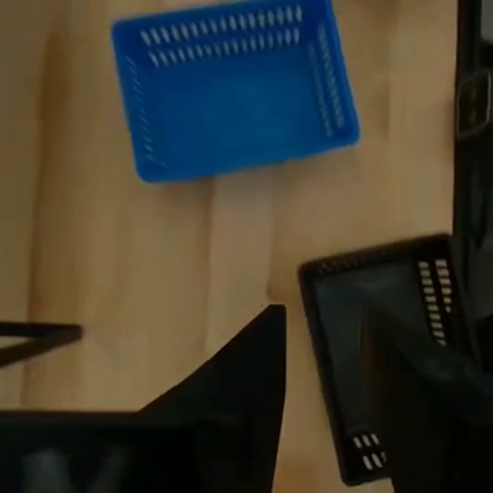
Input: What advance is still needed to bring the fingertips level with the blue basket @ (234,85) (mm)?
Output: 287 mm more.
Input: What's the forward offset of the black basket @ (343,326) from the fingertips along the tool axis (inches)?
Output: That'd be 8.7 in.
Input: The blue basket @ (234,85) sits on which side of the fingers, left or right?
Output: I'd say left.
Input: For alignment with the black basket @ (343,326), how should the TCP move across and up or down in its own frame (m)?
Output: You'd move 0.033 m right and 0.125 m down.
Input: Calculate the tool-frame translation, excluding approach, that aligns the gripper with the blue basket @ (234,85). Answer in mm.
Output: Move 55 mm left and 59 mm up.
